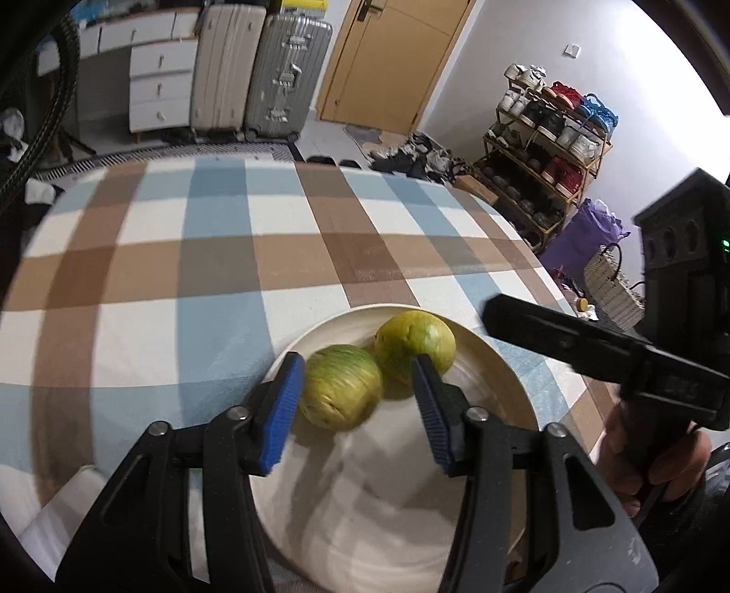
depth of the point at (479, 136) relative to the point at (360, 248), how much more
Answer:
67.2 inches.
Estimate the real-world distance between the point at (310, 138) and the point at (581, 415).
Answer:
83.0 inches.
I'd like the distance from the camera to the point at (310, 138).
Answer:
71.9 inches.
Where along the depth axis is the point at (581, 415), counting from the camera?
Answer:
9.7 inches.
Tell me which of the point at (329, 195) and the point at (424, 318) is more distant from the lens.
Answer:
The point at (329, 195).
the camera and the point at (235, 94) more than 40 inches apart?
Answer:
Yes.
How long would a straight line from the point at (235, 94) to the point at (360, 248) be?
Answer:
65.0 inches.
